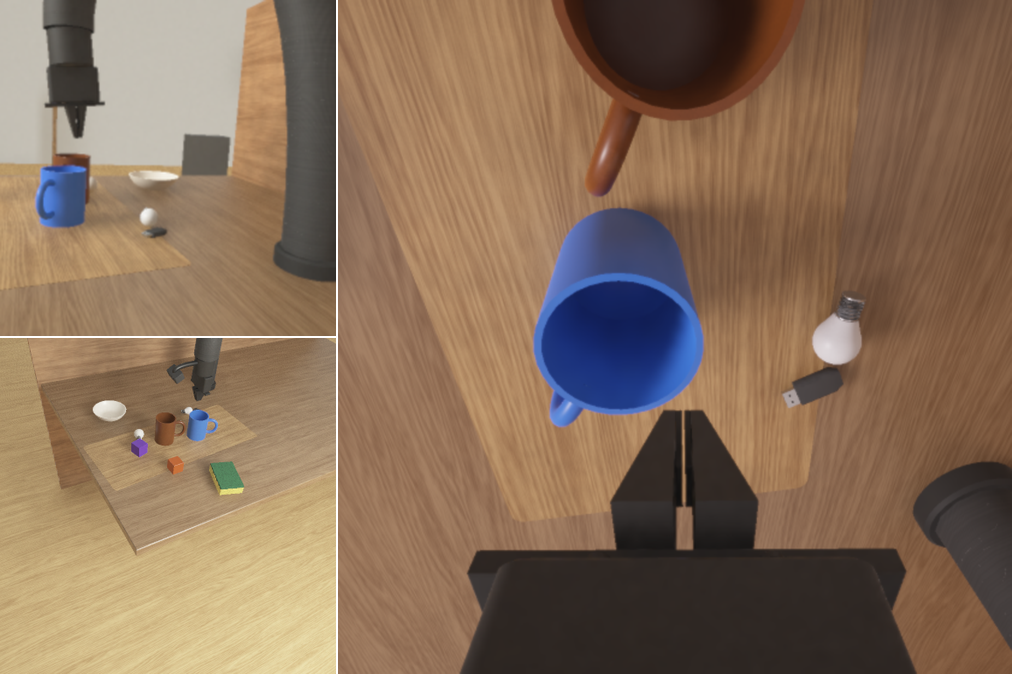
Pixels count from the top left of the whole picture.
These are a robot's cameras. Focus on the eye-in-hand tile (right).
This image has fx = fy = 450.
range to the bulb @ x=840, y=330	0.259 m
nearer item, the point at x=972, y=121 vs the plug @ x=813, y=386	the point at x=972, y=121
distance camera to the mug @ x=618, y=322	0.260 m
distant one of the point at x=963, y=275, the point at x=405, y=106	the point at x=963, y=275
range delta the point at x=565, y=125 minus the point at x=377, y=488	-0.110 m
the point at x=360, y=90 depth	0.195 m
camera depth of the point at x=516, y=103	0.203 m
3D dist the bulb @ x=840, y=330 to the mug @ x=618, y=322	0.128 m
